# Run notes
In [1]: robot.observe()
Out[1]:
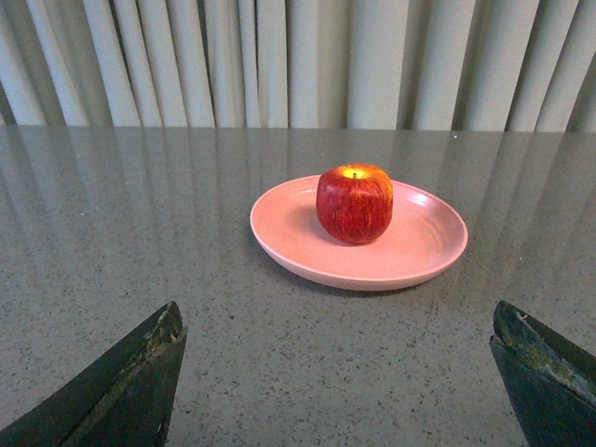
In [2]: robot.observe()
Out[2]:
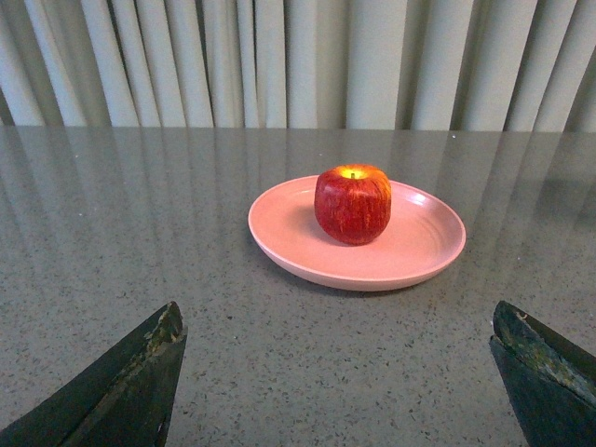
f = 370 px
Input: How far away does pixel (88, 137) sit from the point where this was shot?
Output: 65.6 cm
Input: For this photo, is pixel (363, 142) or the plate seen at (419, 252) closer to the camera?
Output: the plate seen at (419, 252)
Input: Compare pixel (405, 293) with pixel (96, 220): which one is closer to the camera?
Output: pixel (405, 293)
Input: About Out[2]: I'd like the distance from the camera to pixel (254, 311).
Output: 27.1 cm
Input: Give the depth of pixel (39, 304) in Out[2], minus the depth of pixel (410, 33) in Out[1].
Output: -37.7 cm
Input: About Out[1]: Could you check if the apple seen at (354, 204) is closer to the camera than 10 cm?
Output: no
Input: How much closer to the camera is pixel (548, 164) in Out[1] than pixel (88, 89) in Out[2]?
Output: 12.6 cm
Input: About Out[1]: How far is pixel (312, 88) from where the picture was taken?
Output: 68.3 cm
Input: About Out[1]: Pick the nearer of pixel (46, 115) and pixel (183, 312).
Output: pixel (183, 312)
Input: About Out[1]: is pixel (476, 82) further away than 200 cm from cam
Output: no
